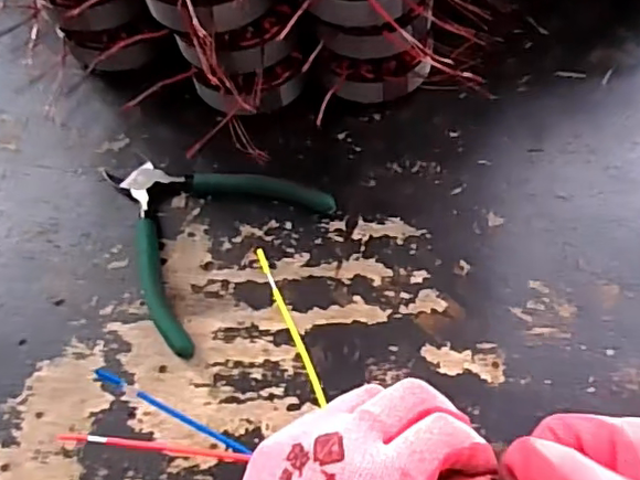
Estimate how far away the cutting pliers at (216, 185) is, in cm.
40.2
